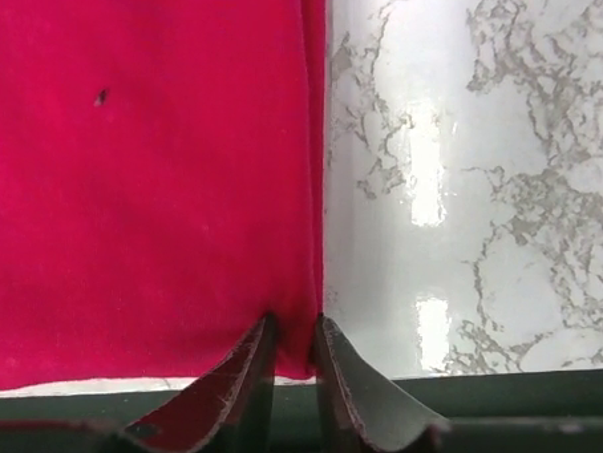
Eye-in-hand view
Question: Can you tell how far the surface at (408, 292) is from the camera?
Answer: 14.7 cm

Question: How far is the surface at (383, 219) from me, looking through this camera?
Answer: 14.2 cm

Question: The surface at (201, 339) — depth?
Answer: 14.7 cm

